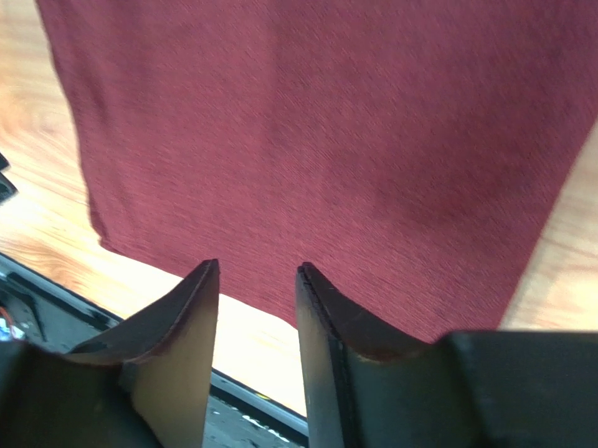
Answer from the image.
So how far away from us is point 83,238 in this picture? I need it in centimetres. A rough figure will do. Approximately 31 cm
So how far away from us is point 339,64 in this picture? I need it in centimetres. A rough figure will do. Approximately 16 cm
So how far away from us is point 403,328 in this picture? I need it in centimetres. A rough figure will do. Approximately 21 cm
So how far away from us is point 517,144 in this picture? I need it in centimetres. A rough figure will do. Approximately 15 cm
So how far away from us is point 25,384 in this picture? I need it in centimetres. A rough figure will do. Approximately 3 cm
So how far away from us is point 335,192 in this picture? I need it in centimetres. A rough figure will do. Approximately 19 cm
